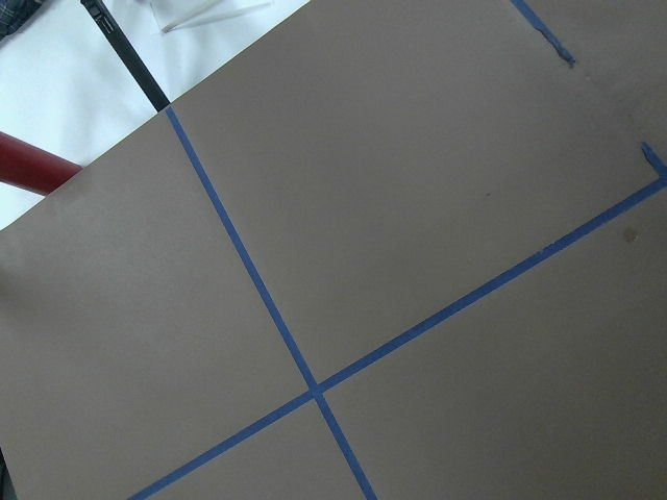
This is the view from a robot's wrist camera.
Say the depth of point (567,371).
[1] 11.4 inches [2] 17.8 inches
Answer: [2] 17.8 inches
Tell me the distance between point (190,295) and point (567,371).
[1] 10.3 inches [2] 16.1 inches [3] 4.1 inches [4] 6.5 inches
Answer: [2] 16.1 inches
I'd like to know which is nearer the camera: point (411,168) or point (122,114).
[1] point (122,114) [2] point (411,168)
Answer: [2] point (411,168)
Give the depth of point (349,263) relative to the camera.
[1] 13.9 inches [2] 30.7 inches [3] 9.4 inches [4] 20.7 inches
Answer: [4] 20.7 inches
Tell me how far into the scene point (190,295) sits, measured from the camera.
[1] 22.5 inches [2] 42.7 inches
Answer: [1] 22.5 inches
